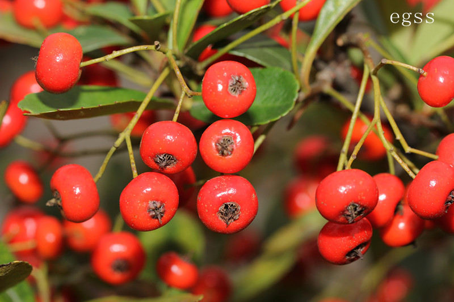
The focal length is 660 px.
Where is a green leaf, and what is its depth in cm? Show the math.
Position in the image: (87, 102)
Endpoints: (18, 105), (172, 101)
Size in the image = sqrt((172 - 18)**2 + (105 - 101)**2) = 154 px
Physical size ~ 2.0 cm
Distance from the camera = focal length * physical size / size in the image = 660 * 2.0 / 154 = 8.6 cm
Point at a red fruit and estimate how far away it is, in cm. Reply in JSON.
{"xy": [347, 196], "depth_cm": 7.5}
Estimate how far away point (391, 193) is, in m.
0.08
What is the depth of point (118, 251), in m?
0.11
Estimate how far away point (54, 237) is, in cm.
11.2
